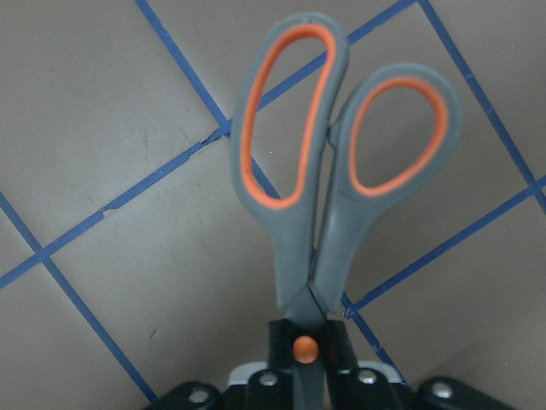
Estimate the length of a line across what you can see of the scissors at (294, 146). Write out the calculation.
Real size ~ 6.9 cm
Edge pixels: (237, 105), (384, 212)
Size in the image = sqrt((384 - 237)**2 + (212 - 105)**2) = 182 px
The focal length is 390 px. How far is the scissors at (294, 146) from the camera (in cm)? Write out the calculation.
Distance = focal length * real size / size in the image = 390 * 6.9 / 182 = 14.8 cm
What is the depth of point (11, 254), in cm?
41.9
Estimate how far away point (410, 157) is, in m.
0.417
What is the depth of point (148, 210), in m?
0.417
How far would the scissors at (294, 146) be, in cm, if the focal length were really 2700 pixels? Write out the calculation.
Distance = focal length * real size / size in the image = 2700 * 6.9 / 182 = 102.4 cm
